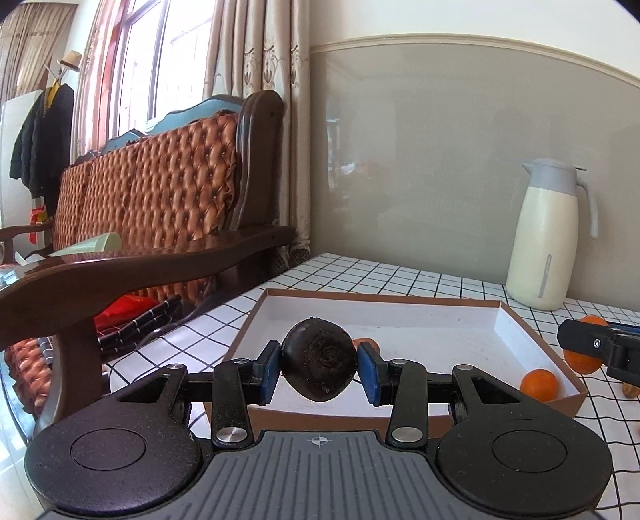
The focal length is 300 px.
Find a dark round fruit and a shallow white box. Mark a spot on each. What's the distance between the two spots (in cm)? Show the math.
Dark round fruit: at (319, 363), depth ≈ 13.5 cm
Shallow white box: at (436, 333), depth ≈ 37.2 cm
Offset across the image ≈ 15.9 cm
Depth offset = 37.2 − 13.5 = 23.7 cm
Distance = √(offset across the image² + depth offset²) = √(15.9² + 23.7²) = 28.5 cm
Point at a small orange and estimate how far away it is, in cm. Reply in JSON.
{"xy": [541, 385], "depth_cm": 21.1}
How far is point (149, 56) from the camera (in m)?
1.06
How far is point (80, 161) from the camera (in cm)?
116.2
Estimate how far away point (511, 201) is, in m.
0.53
